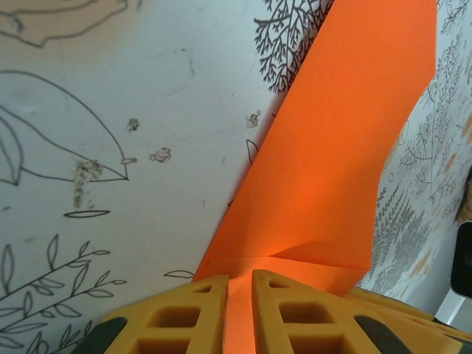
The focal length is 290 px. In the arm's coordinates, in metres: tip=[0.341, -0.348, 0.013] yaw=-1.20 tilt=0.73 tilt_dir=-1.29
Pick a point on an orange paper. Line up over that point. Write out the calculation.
Orange paper: at (299, 219)
Going straight down, the gripper lands at: (234, 281)
Error right in the image ≈ 0.030 m
Error up in the image ≈ 0.011 m
Image right, in the arm's axes = (cos(yaw), sin(yaw)) = (cos(-1.20), sin(-1.20)) = (0.362, -0.932)
Image up, in the arm's axes = (-sin(yaw), cos(yaw)) = (0.932, 0.362)
Move = error right × image right + error up × image up = 0.030 × (0.362, -0.932) + 0.011 × (0.932, 0.362) = (0.021, -0.024) m
New position = tip + move = (0.341, -0.348) + (0.021, -0.024) = (0.362, -0.372) m
Distance to move = √(0.021² + (-0.024)²) = 0.032 m
Lined up before moving (within 0.02 m)? 0.032 ≥ 0.02, so no
